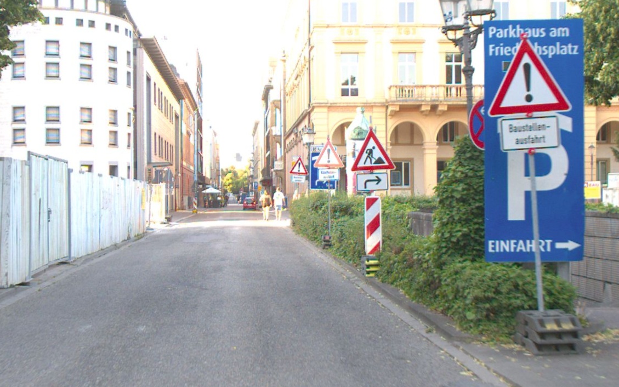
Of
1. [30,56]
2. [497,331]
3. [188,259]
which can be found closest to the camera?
[497,331]

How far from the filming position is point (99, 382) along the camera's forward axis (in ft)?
23.5

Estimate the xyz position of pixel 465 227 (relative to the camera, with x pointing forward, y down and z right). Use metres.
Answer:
(11.01, 0.40, 1.90)

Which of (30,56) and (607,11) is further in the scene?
(30,56)

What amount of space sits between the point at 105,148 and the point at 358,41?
18759mm

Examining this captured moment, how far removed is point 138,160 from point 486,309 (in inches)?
2000

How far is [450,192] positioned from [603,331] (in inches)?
106

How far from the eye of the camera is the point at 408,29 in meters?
60.3

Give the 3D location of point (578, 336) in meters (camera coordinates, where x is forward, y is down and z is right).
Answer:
(8.62, 1.30, 2.55)

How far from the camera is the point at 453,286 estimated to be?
1052 cm

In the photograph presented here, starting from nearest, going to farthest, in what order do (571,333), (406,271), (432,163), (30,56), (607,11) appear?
(571,333) → (406,271) → (607,11) → (30,56) → (432,163)

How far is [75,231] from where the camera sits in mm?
20489

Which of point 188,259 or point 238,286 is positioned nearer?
point 238,286

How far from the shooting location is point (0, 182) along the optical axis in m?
13.9

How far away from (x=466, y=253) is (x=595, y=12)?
14.0 metres

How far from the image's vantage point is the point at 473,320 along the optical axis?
9.82 m

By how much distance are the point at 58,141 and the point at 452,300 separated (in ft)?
140

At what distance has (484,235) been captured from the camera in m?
11.0

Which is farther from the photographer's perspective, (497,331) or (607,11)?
(607,11)

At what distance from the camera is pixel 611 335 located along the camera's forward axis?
9.32m

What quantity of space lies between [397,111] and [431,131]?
2638mm

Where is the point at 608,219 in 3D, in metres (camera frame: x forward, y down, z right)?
(17.70, 0.49, 5.82)

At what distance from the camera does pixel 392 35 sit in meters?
60.1
